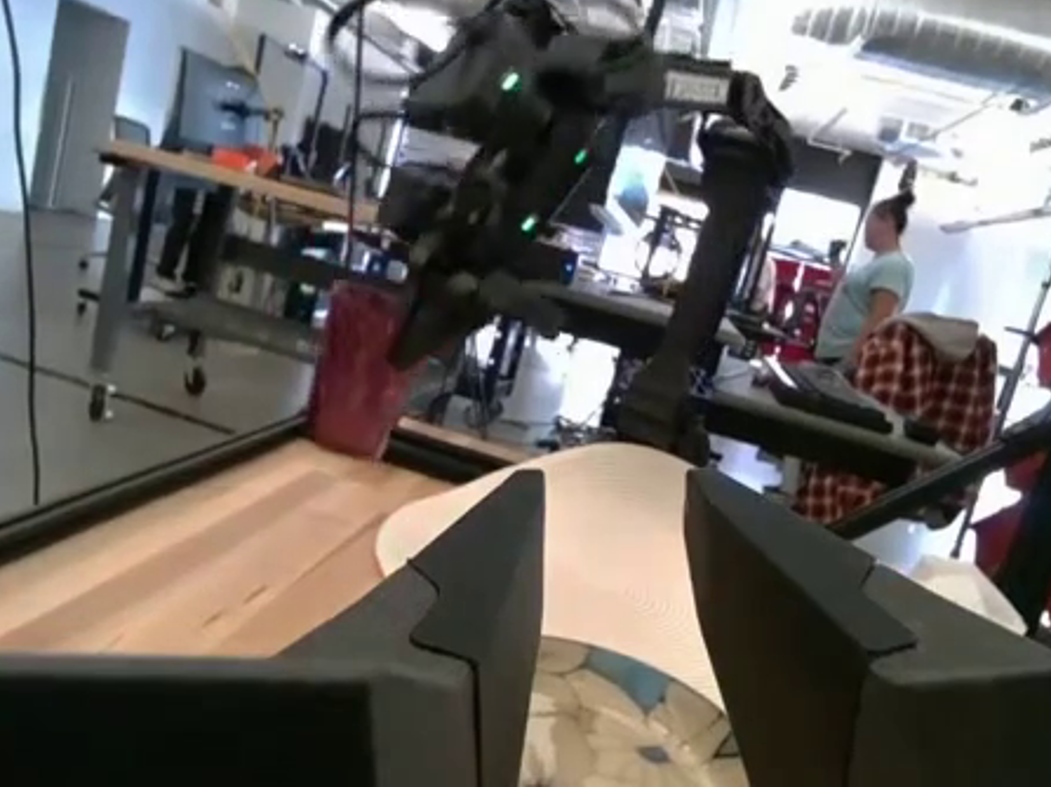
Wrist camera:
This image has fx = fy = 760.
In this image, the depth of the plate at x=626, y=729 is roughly 40.9 cm.
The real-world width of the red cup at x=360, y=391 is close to 7.1 cm.
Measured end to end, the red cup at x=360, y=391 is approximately 13.0 cm.
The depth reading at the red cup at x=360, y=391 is 58.0 cm.
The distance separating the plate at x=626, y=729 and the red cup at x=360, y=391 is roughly 30.8 cm.
